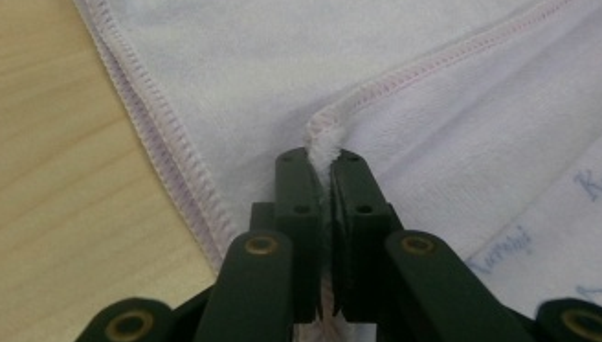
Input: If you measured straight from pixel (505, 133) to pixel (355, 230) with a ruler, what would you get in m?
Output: about 0.100 meters
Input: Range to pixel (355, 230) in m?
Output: about 0.078 meters
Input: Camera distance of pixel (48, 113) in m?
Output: about 0.117 meters
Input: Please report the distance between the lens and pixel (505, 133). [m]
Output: about 0.150 meters
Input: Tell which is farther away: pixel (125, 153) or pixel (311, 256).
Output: pixel (125, 153)
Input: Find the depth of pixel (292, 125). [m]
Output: about 0.121 meters
